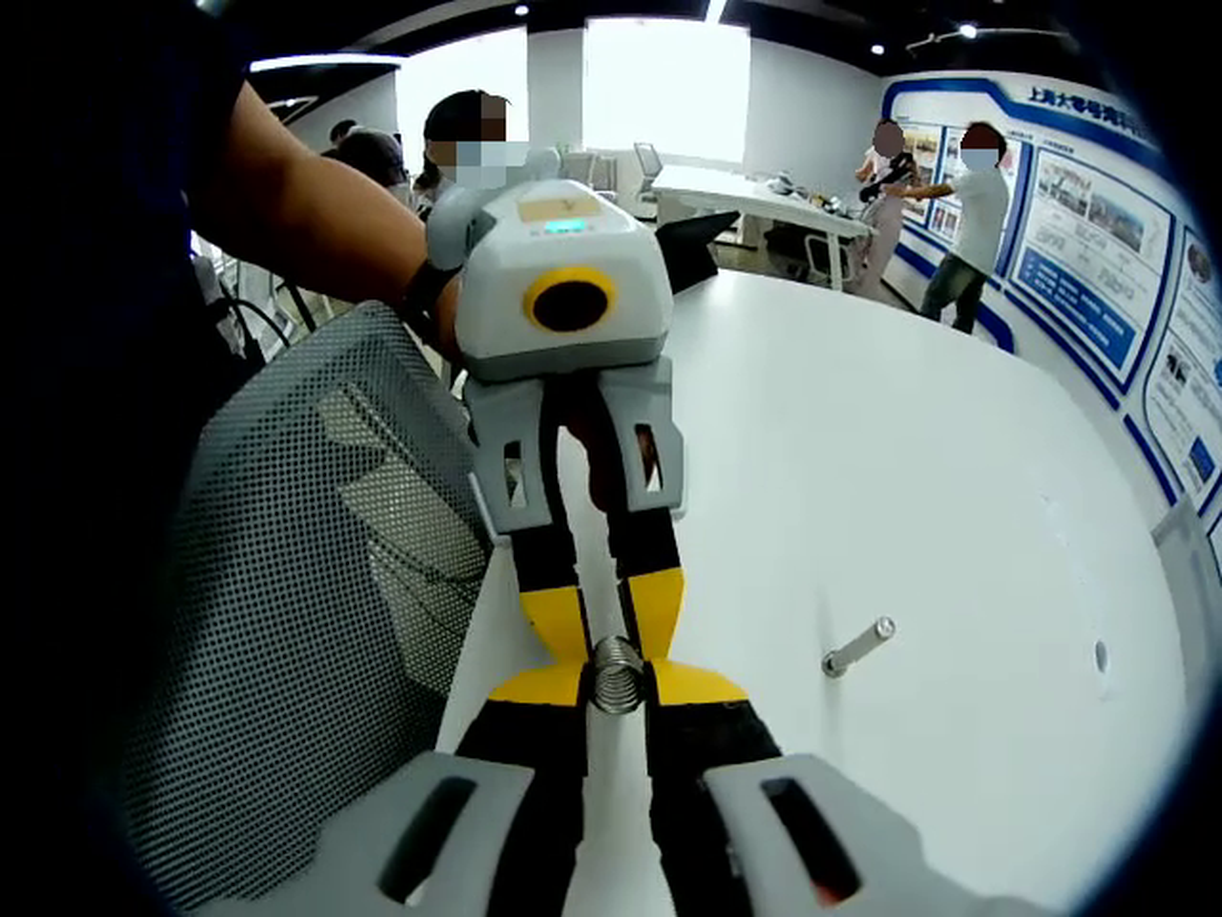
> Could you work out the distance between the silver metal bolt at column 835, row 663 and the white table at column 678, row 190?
Measured in 3D, the distance from the silver metal bolt at column 835, row 663 to the white table at column 678, row 190 is 203.2cm.
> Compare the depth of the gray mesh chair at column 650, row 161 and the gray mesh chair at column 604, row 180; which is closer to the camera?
For the gray mesh chair at column 650, row 161 versus the gray mesh chair at column 604, row 180, closer to the camera is the gray mesh chair at column 650, row 161.
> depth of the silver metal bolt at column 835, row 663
The camera is separated from the silver metal bolt at column 835, row 663 by 18.5cm.
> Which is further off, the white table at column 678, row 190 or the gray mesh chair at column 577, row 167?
Ranking the white table at column 678, row 190 and the gray mesh chair at column 577, row 167 by depth, the farther comes out as the gray mesh chair.
